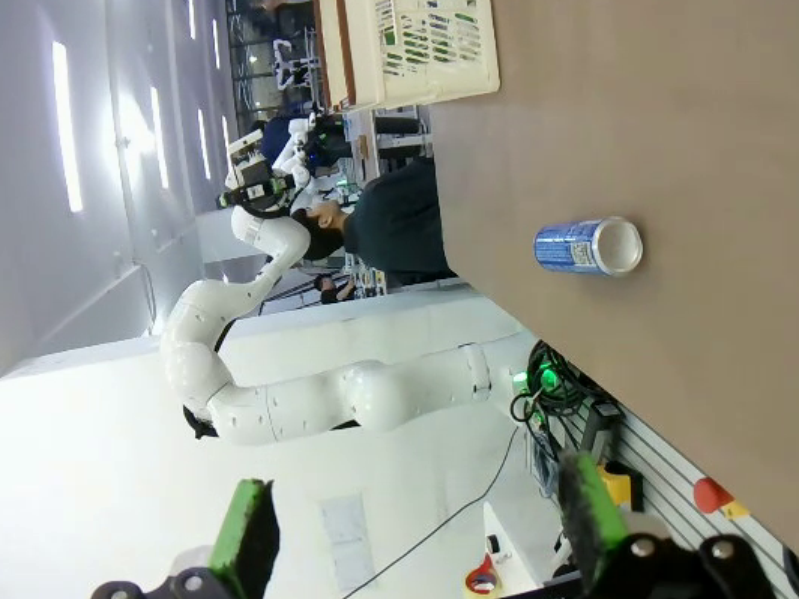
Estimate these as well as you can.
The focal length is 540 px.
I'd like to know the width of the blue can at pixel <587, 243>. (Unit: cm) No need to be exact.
5 cm

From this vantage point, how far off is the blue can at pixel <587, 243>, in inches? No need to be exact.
18 in

